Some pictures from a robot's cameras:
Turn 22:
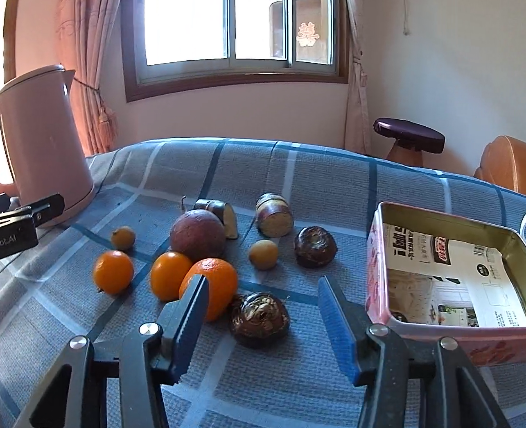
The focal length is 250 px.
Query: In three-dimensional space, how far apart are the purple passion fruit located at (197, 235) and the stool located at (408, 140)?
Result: 186.6cm
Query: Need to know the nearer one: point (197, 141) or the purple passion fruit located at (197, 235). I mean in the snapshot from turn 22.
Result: Looks like the purple passion fruit located at (197, 235).
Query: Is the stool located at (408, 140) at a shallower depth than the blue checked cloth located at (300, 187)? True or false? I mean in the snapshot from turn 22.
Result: False
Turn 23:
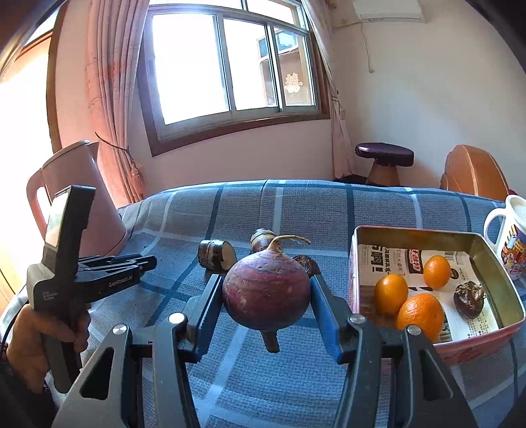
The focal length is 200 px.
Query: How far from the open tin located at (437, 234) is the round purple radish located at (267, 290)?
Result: 23.2cm
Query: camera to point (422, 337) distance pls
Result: Approximately 5.5cm.
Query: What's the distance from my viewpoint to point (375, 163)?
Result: 166.6cm or so.
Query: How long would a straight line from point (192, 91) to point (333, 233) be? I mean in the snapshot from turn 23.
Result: Approximately 129.4cm.
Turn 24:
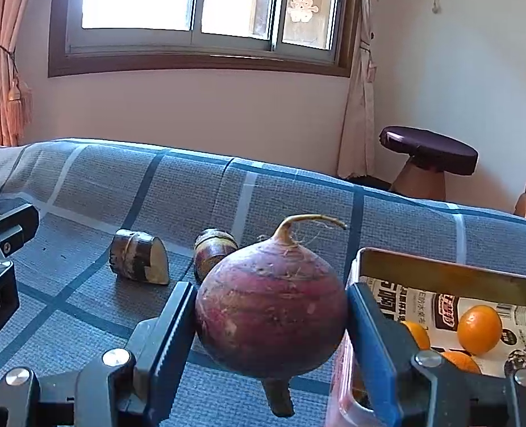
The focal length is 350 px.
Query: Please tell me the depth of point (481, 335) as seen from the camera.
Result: I'd estimate 20.2cm.
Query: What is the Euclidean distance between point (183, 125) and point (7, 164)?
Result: Roughly 105.1cm.
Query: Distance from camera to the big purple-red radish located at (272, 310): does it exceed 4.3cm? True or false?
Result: True
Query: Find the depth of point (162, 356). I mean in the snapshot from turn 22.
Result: 6.6cm.
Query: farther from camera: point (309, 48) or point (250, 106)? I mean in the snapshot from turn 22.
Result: It's point (309, 48).
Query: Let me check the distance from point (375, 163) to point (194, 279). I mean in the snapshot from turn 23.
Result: About 195.1cm, straight-line.
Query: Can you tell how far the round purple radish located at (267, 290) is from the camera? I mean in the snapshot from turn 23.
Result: Around 9.3cm.
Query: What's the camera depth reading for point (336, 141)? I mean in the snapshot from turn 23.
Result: Roughly 201.0cm from the viewpoint.
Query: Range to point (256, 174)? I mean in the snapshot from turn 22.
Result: 31.7cm.
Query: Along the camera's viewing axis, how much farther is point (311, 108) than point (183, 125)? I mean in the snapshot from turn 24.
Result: About 60.1cm.
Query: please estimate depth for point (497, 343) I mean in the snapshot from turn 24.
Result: It's roughly 22.1cm from the lens.
